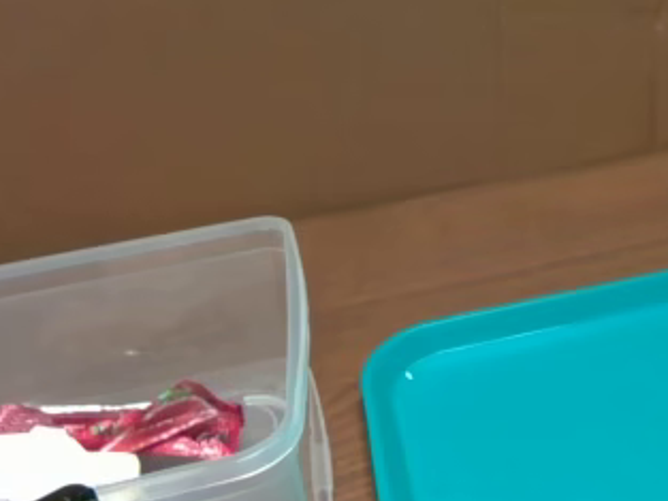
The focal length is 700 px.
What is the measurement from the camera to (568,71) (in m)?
0.575

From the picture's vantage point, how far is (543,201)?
1.843 feet

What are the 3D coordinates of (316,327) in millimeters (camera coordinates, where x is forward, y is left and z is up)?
(457, 10, -50)

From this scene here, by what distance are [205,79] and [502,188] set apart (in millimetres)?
259

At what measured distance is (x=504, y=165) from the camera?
1.999ft

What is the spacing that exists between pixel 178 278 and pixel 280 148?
9.97 inches

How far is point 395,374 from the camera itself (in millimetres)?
387

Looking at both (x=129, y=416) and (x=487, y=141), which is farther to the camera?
(x=487, y=141)

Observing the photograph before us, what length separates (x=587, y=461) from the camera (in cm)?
30.7

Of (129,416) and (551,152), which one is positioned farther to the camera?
(551,152)

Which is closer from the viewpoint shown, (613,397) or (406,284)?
(613,397)

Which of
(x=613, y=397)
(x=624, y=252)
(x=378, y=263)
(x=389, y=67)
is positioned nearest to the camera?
(x=613, y=397)

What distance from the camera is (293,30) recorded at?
55.4cm

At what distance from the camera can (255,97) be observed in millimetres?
576

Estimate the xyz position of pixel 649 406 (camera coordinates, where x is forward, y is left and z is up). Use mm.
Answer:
(328, -159, -79)

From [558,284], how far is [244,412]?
0.217 metres

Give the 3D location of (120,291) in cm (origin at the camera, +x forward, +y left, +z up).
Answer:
(36.7, 10.5, -2.1)

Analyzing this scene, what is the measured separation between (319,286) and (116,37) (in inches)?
9.53

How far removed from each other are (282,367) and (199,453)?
0.071 meters

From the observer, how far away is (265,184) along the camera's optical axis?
0.609 metres

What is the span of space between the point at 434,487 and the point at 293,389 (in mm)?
122

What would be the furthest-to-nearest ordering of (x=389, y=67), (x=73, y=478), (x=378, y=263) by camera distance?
1. (x=389, y=67)
2. (x=378, y=263)
3. (x=73, y=478)

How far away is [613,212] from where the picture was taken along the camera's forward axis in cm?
52.3
